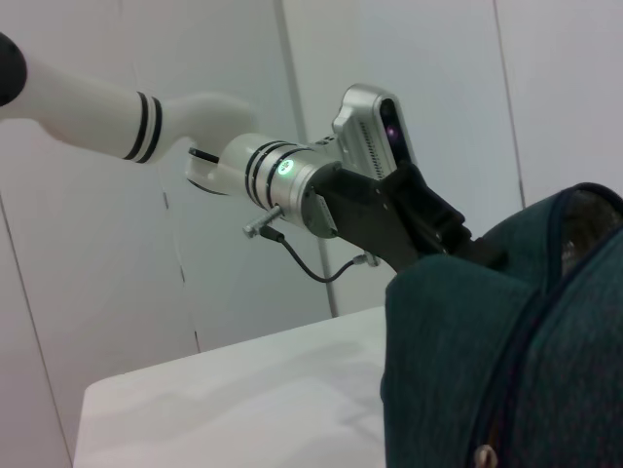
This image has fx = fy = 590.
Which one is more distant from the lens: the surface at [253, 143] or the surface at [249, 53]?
the surface at [249, 53]
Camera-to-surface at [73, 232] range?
1.437 meters
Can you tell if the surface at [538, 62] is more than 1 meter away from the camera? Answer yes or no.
no
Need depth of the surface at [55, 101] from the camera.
0.386 meters
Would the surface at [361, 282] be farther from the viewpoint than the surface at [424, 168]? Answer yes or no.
yes
